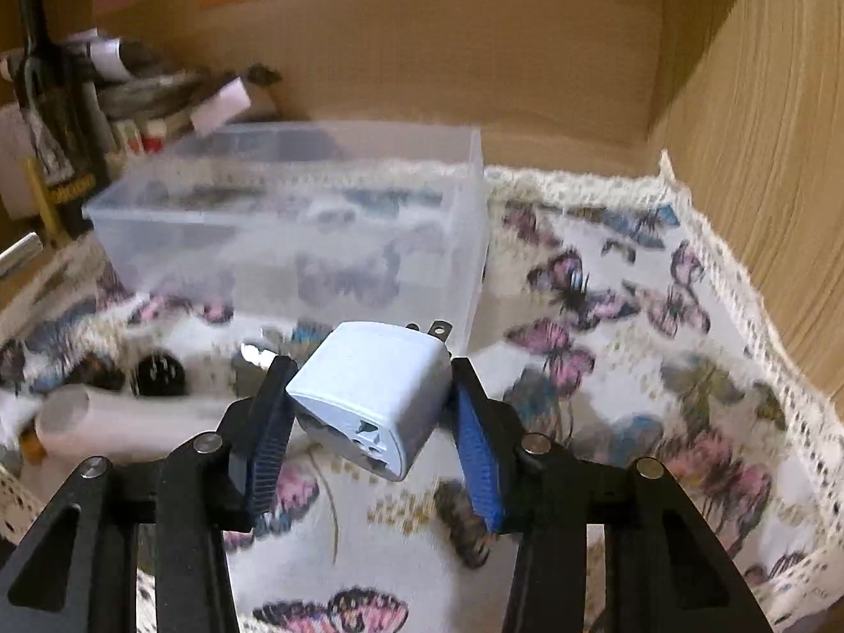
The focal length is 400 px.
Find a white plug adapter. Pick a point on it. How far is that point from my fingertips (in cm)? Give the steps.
Where the fingertips would meet: at (372, 381), depth ≈ 12.9 cm
White plug adapter: at (373, 390), depth ≈ 9.3 cm
Forward = object depth − fingertip depth = 9.3 − 12.9 = -3.6 cm
Right of the fingertips ≈ 0.0 cm
Down from the fingertips ≈ -0.8 cm
Straight-line distance = √(forward² + right² + down²) = √((-3.6)² + 0.0² + (-0.8)²) = 3.7 cm
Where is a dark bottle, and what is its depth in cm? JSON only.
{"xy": [74, 166], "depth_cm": 30.4}
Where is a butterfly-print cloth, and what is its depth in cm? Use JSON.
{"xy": [622, 332], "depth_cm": 20.9}
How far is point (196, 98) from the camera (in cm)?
35.9
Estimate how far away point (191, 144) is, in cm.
32.5
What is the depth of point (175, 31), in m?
0.377
